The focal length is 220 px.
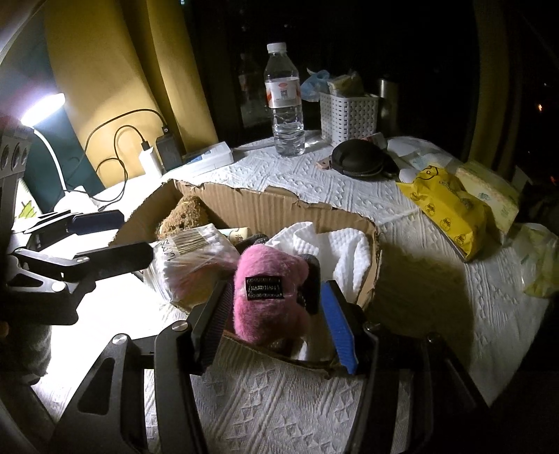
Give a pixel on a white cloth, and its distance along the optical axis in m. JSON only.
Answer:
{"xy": [335, 248], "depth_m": 0.181}

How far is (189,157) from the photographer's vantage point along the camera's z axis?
1.332ft

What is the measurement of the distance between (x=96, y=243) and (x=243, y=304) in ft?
1.13

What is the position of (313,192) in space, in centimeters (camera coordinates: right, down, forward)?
(5.5, -5.5, 31.9)

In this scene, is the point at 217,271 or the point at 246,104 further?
the point at 246,104

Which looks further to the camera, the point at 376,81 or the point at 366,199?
the point at 376,81

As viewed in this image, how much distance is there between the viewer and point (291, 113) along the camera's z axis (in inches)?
13.60

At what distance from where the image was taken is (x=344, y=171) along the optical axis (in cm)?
31.9

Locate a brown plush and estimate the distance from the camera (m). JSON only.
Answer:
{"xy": [184, 213], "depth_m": 0.244}

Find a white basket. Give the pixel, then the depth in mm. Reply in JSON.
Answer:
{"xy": [347, 114], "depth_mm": 347}

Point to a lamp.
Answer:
(42, 108)

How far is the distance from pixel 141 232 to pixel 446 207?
0.39 metres

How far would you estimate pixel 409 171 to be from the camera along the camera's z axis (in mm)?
306

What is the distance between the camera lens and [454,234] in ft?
0.66

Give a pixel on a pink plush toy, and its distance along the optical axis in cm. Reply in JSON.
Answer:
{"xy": [269, 290], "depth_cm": 13.6}

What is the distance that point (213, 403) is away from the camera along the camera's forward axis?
0.14 m

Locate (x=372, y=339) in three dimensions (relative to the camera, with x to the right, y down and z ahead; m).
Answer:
(0.037, 0.043, 0.069)

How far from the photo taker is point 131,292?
0.22 m

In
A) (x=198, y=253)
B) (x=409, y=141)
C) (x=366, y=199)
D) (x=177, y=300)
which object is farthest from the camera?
(x=409, y=141)

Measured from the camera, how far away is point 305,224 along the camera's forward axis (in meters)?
0.19

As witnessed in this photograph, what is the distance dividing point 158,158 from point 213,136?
132mm

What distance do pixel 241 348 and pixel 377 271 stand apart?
135 millimetres

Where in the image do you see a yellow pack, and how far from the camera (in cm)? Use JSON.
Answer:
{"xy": [444, 202], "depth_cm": 20.5}
